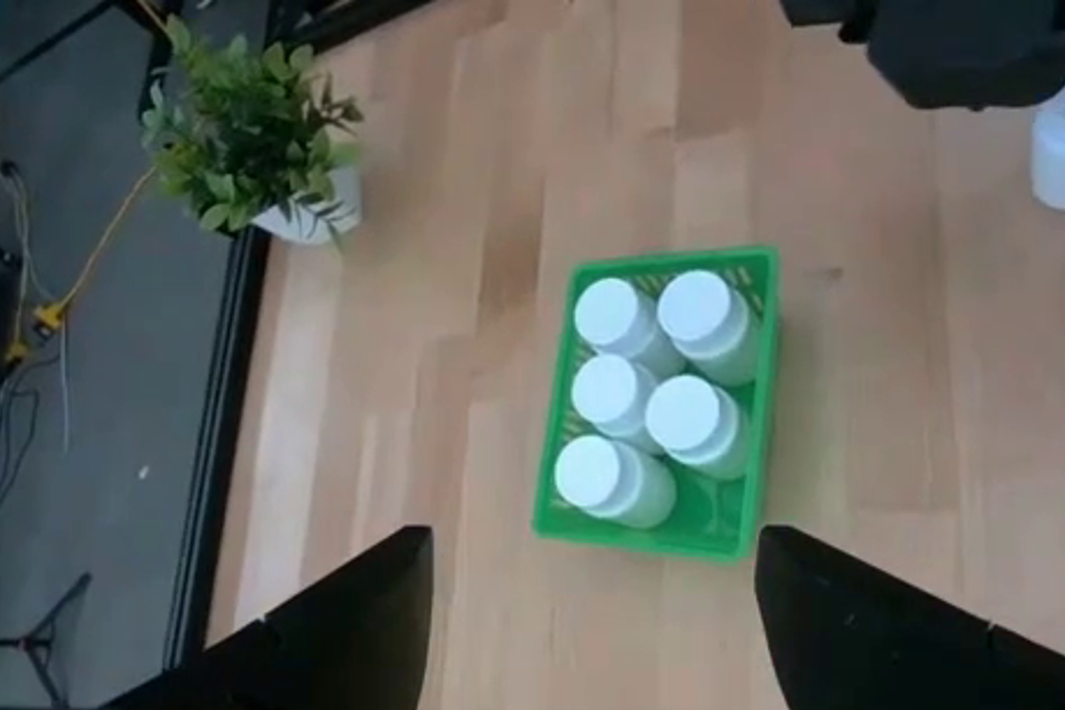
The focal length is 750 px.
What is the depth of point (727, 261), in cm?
37.4
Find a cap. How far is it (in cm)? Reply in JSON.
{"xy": [685, 407], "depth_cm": 34.8}
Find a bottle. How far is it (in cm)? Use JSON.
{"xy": [613, 479], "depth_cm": 36.1}
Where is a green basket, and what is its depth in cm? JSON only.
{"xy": [711, 523], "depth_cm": 39.8}
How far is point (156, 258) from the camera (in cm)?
272.3
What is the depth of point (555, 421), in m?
0.410
